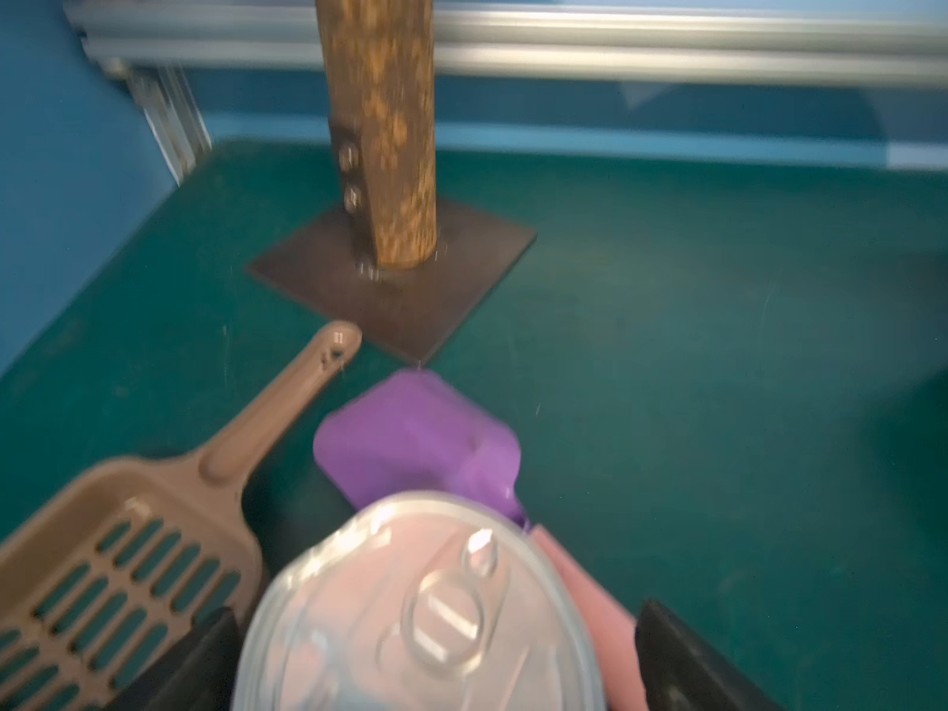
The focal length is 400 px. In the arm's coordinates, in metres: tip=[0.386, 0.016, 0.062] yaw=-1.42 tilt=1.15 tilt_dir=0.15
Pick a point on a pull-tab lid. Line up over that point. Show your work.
Pull-tab lid: at (420, 615)
Going straight down, the gripper lands at: (435, 603)
Error right in the picture ≈ -0.004 m
Error up in the picture ≈ -0.004 m
Picture right, in the arm's axes = (cos(yaw), sin(yaw)) = (cos(-1.42), sin(-1.42)) = (0.150, -0.989)
Picture up, in the arm's axes = (-sin(yaw), cos(yaw)) = (0.989, 0.150)
Move = error right × picture right + error up × picture up = -0.004 × (0.150, -0.989) + (-0.004) × (0.989, 0.150) = (-0.005, 0.003) m
New position = tip + move = (0.386, 0.016) + (-0.005, 0.003) = (0.381, 0.019) m
Distance to move = √((-0.005)² + 0.003²) = 0.006 m
Lined up before moving (within 0.02 m)? 0.006 < 0.02, so yes
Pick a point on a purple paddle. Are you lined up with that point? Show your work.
Purple paddle: at (414, 442)
Going straight down, the gripper lands at: (435, 603)
Error right in the picture ≈ -0.008 m
Error up in the picture ≈ 0.060 m
Picture right, in the arm's axes = (cos(yaw), sin(yaw)) = (cos(-1.42), sin(-1.42)) = (0.150, -0.989)
Picture up, in the arm's axes = (-sin(yaw), cos(yaw)) = (0.989, 0.150)
Move = error right × picture right + error up × picture up = -0.008 × (0.150, -0.989) + 0.060 × (0.989, 0.150) = (0.058, 0.017) m
New position = tip + move = (0.386, 0.016) + (0.058, 0.017) = (0.444, 0.033) m
Distance to move = √(0.058² + 0.017²) = 0.060 m
Lined up (within 0.02 m)? 0.060 ≥ 0.02, so no
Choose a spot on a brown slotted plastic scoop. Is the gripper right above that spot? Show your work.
Brown slotted plastic scoop: at (75, 585)
Going straight down, the gripper lands at: (435, 603)
Error right in the picture ≈ -0.132 m
Error up in the picture ≈ 0.015 m
Picture right, in the arm's axes = (cos(yaw), sin(yaw)) = (cos(-1.42), sin(-1.42)) = (0.150, -0.989)
Picture up, in the arm's axes = (-sin(yaw), cos(yaw)) = (0.989, 0.150)
Move = error right × picture right + error up × picture up = -0.132 × (0.150, -0.989) + 0.015 × (0.989, 0.150) = (-0.005, 0.133) m
New position = tip + move = (0.386, 0.016) + (-0.005, 0.133) = (0.381, 0.149) m
Distance to move = √((-0.005)² + 0.133²) = 0.133 m
Lined up (within 0.02 m)? 0.133 ≥ 0.02, so no
